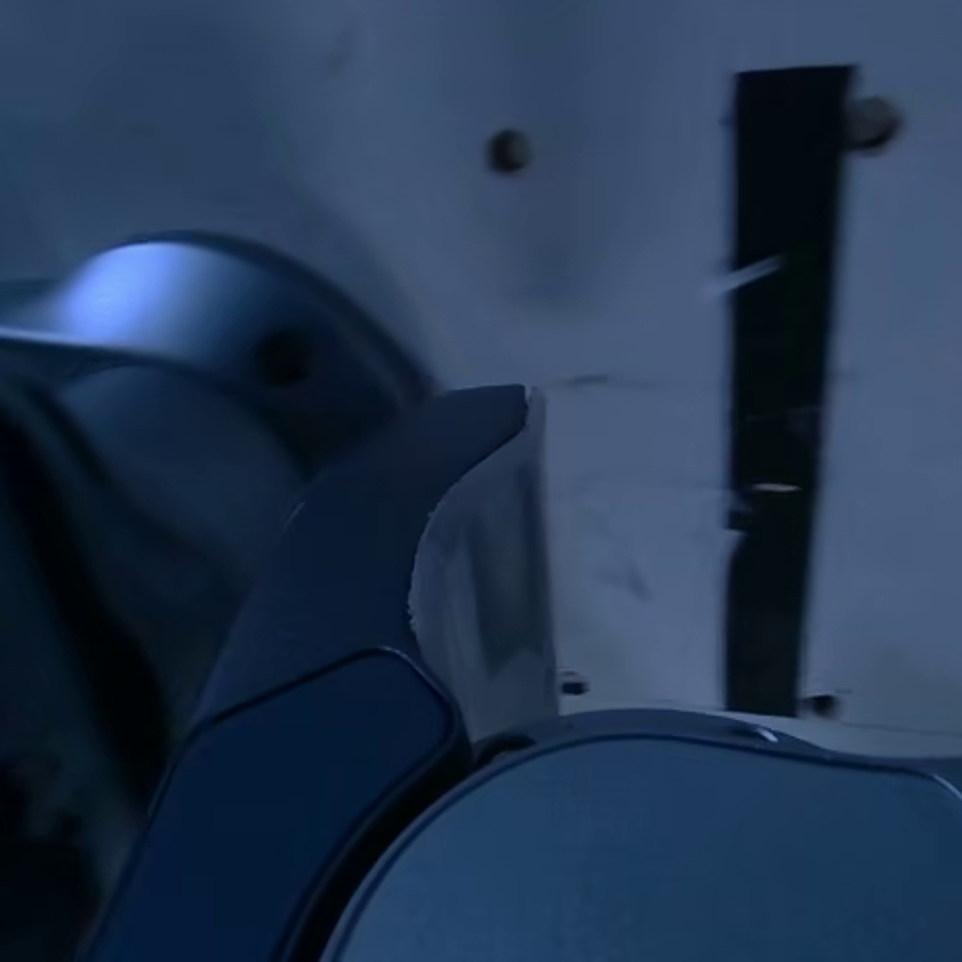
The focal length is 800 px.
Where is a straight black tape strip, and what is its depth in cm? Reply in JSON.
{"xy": [782, 388], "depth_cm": 16.4}
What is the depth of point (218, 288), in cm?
17.1
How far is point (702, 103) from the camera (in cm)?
14.1
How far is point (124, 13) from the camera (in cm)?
15.6
